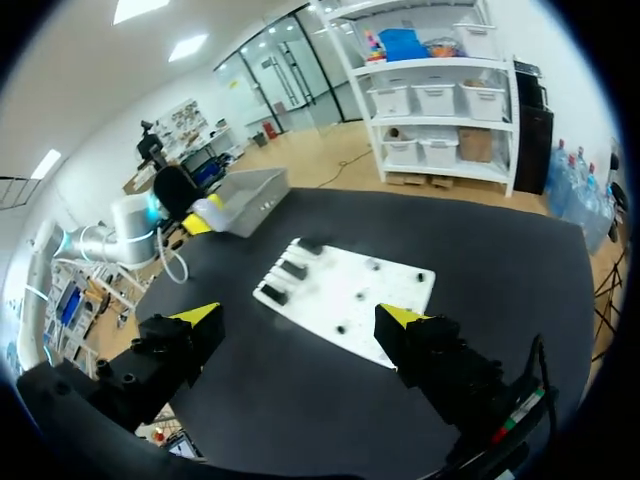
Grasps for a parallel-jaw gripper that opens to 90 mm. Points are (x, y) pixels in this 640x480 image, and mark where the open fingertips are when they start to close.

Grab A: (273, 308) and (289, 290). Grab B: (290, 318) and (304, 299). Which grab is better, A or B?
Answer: A

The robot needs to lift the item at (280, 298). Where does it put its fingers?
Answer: [[270, 306], [283, 288]]

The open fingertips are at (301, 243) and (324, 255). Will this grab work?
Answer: Yes

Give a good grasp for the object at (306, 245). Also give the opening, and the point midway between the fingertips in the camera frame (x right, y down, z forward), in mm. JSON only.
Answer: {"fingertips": [[303, 260], [321, 239]], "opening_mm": 58, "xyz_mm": [11, 32, 420]}

